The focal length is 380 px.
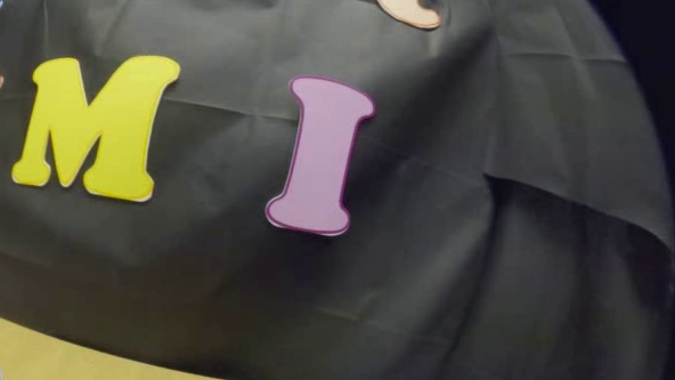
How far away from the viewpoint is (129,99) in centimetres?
61.9

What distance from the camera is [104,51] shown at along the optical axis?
613 mm

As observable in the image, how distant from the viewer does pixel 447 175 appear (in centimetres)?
80.8

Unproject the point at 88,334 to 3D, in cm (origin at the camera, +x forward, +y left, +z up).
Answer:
(58.6, 50.7, -31.4)

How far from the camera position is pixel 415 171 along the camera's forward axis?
78.2cm

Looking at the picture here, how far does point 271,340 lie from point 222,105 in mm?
533

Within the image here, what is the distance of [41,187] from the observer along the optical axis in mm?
573

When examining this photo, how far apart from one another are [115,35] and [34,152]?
318 mm

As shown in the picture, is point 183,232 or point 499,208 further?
point 499,208

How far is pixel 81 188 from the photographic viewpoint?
59.5 centimetres

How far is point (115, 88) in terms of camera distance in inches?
24.14

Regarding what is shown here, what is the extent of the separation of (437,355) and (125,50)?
40.32 inches

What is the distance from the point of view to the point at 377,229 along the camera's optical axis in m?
0.753

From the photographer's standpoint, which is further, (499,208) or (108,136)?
(499,208)

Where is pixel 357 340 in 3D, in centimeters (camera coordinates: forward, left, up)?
(74.1, -5.4, -35.4)

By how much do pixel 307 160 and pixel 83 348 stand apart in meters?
0.640

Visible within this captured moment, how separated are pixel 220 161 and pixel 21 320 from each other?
23.60 inches

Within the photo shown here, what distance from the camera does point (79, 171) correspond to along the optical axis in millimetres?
594

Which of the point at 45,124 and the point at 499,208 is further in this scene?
the point at 499,208

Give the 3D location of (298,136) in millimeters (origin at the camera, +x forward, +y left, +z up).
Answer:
(689, 67, 114)

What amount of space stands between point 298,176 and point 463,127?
41.3 centimetres
